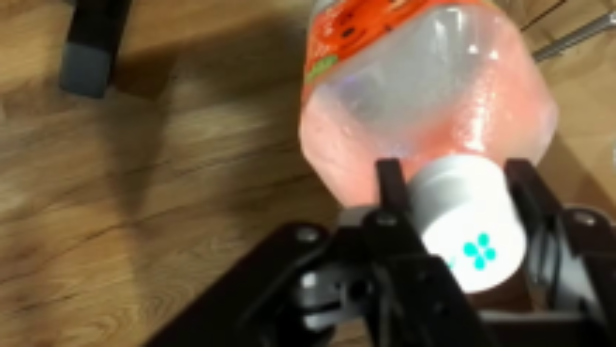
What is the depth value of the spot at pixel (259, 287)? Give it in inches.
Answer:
4.1
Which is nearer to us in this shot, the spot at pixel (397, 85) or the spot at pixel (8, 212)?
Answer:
spot at pixel (397, 85)
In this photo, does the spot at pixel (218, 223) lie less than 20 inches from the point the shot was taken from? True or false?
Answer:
False
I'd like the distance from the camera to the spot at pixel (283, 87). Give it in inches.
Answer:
40.3
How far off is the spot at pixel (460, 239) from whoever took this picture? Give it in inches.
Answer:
5.7
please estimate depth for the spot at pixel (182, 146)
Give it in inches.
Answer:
40.9
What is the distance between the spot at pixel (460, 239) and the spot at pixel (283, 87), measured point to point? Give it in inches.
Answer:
35.5
